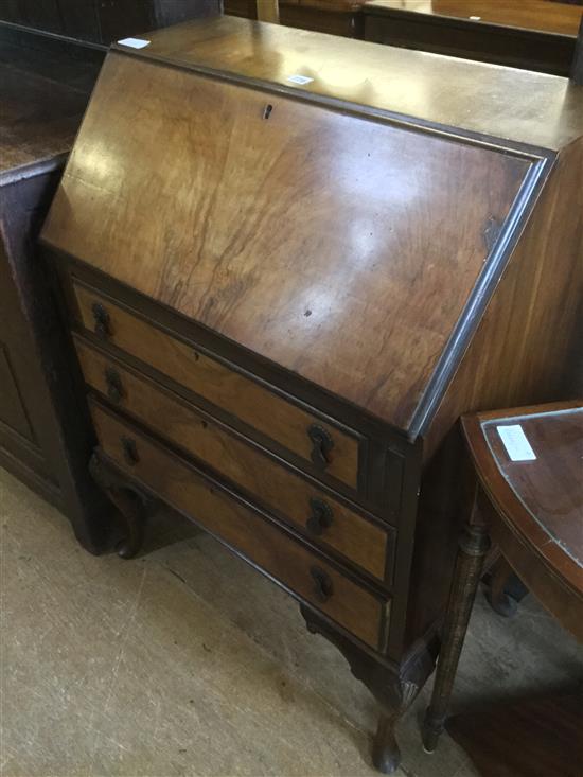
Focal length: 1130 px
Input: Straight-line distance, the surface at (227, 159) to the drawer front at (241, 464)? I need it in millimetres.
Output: My estimate is 475 millimetres.
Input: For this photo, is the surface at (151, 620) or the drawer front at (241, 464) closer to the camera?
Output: The drawer front at (241, 464) is the nearer one.
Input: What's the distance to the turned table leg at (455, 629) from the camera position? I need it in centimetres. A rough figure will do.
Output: About 176 centimetres from the camera.
